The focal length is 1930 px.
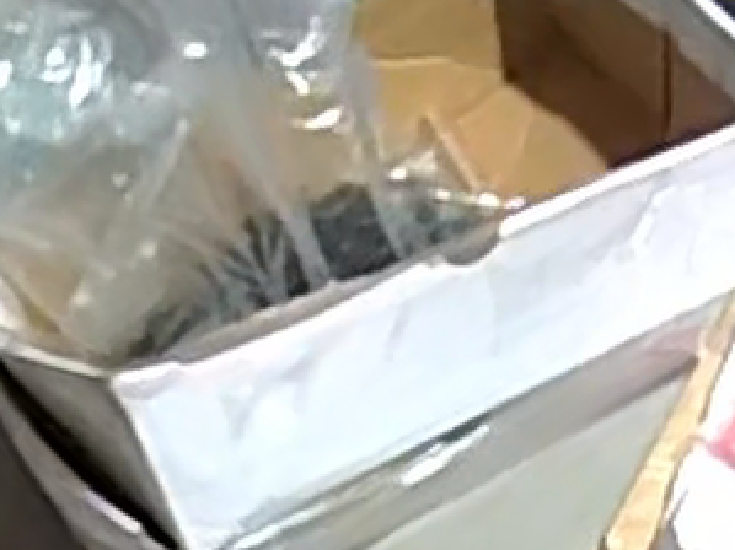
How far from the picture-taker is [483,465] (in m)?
0.671

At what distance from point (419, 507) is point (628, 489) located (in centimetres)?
7.3

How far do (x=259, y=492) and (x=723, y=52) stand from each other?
0.677 ft

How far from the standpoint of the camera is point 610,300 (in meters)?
0.611

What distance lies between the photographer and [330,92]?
22.61 inches

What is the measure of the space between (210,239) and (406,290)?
0.106 metres

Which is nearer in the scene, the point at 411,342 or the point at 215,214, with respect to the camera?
the point at 411,342

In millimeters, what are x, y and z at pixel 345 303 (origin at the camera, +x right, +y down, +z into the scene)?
(-6, 8, 567)

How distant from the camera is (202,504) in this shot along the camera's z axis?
58.1cm

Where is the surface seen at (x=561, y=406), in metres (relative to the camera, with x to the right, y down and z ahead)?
(0.069, 0.047, 0.684)

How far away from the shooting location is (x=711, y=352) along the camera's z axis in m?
0.697

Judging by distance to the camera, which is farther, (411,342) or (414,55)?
(414,55)

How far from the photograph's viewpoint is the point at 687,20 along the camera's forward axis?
0.641m

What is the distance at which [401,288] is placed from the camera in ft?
1.877

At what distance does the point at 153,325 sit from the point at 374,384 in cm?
9.4

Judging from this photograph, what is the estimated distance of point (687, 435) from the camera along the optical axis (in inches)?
26.36

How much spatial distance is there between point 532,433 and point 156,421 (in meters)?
0.163

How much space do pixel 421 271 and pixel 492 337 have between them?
4.1cm

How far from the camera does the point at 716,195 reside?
598 millimetres

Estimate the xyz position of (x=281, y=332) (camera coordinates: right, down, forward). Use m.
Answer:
(-0.025, 0.017, 0.567)
